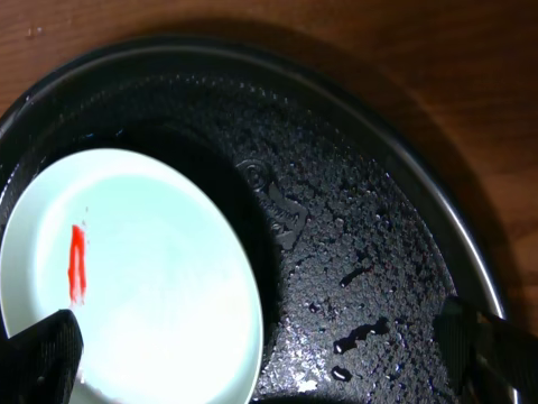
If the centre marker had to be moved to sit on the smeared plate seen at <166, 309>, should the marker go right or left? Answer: left
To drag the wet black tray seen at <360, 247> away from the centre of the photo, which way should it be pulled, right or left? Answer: right
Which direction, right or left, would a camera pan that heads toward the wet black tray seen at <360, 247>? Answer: right
